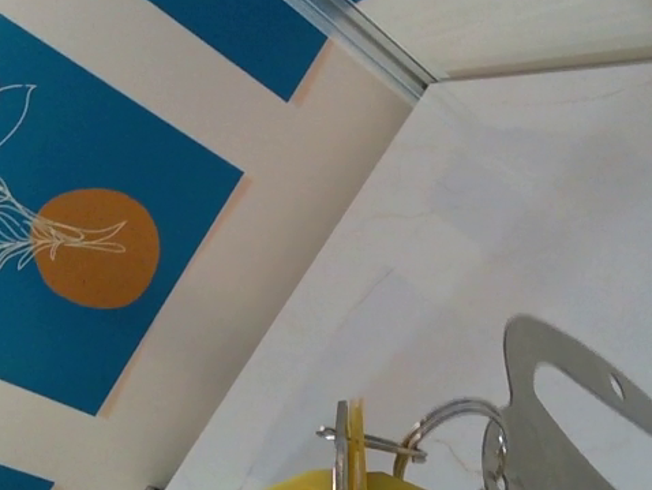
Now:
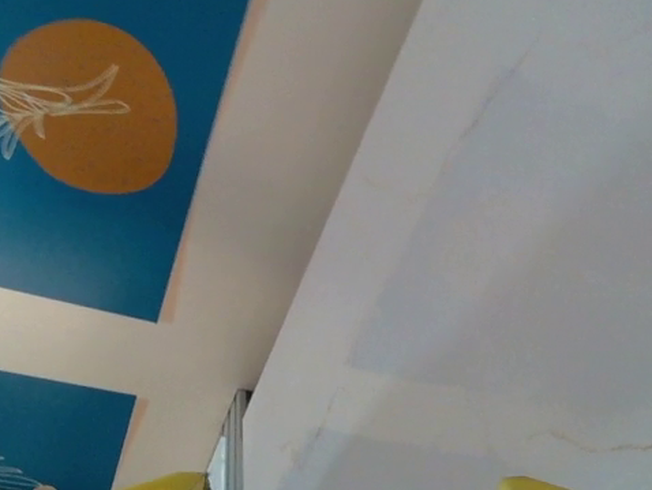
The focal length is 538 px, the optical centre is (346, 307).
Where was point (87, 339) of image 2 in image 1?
[29, 423]
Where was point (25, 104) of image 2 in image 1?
[48, 235]
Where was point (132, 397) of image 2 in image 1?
[50, 484]
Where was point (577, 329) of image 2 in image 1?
[402, 401]
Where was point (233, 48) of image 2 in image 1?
[210, 225]
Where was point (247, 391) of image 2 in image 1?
[156, 488]
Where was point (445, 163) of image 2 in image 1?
[345, 319]
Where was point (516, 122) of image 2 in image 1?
[385, 302]
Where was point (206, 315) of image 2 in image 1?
[138, 415]
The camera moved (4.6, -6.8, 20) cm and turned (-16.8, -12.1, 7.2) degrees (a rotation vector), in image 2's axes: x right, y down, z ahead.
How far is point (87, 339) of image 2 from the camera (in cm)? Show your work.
Same point in image 1: (29, 423)
Lens distortion: small
Without the rotation = (29, 423) rotated by (16.8, 12.1, -7.2) degrees = (178, 288)
Parallax in x = 178 - 87 = 91 px
Pixels from centre = 178 - 346 = -168 px
Depth = (focal length × move right - pixels from centre × move ahead) / parallax = (538 × 4.6 - (-168) × 20) / 91 = (2474.8 - (-3360)) / 91 = 5834.8 / 91 = 64.1 cm
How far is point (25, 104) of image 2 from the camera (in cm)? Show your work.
Same point in image 1: (48, 235)
Lens distortion: small
Without the rotation = (48, 235) rotated by (16.8, 12.1, -7.2) degrees = (151, 110)
Parallax in x = 151 - 25 = 126 px
Pixels from centre = 151 - 346 = -195 px
Depth = (focal length × move right - pixels from centre × move ahead) / parallax = (538 × 4.6 - (-195) × 20) / 126 = (2474.8 - (-3900)) / 126 = 6374.8 / 126 = 50.6 cm
